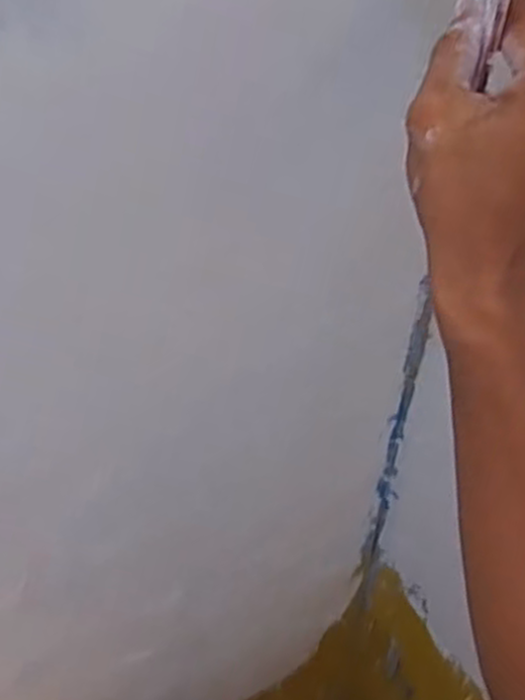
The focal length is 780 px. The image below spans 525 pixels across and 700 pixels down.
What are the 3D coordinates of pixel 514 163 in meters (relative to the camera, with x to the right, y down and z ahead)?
(0.096, -0.066, 0.325)

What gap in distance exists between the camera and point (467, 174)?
334 mm

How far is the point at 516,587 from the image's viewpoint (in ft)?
1.141

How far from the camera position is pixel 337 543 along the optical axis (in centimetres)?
86.3

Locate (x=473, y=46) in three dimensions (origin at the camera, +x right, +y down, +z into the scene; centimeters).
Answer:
(8.4, -11.5, 35.1)

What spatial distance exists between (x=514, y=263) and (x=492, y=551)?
128 millimetres

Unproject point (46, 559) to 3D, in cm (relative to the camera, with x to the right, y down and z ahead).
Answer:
(-16.9, 16.6, 58.6)

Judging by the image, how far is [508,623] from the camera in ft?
1.147

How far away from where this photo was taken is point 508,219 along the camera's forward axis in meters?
0.332

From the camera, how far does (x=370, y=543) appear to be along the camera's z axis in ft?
3.064

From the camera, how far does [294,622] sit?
3.141 feet

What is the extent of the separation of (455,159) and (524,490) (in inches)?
5.50

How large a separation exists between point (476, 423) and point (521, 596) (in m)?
0.082

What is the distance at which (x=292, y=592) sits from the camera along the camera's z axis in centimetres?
88.8

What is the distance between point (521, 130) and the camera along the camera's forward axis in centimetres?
32.2
